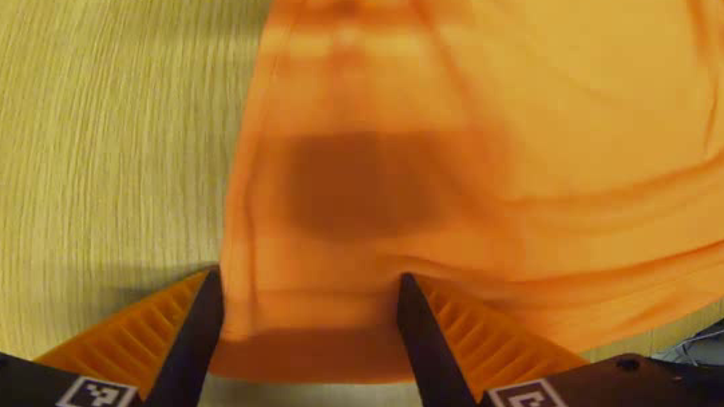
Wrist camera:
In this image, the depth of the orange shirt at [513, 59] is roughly 0.17 metres.
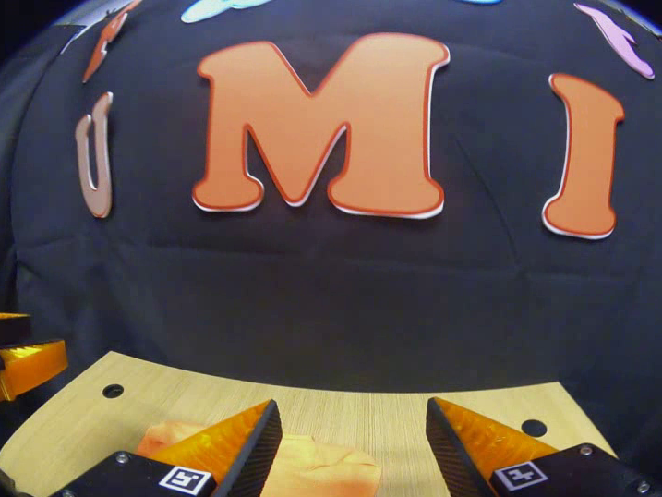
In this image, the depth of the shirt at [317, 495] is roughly 0.23 metres.
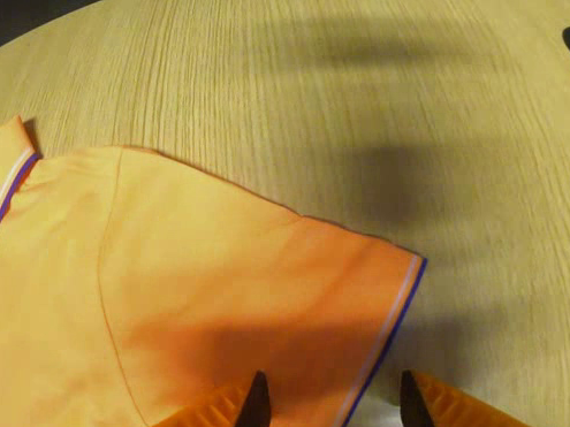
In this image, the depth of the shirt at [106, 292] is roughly 0.15 metres.
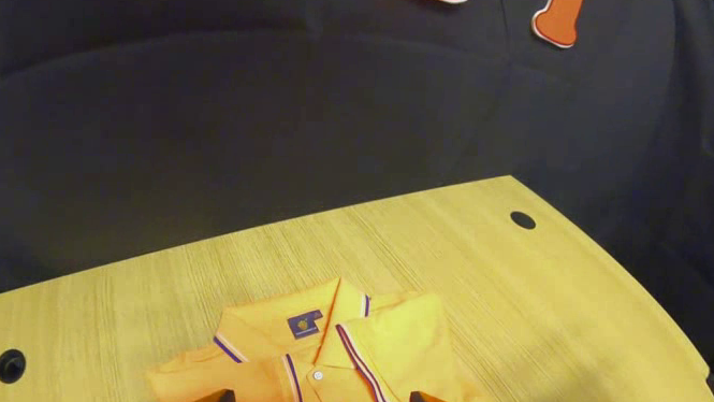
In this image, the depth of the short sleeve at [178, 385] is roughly 0.26 metres.
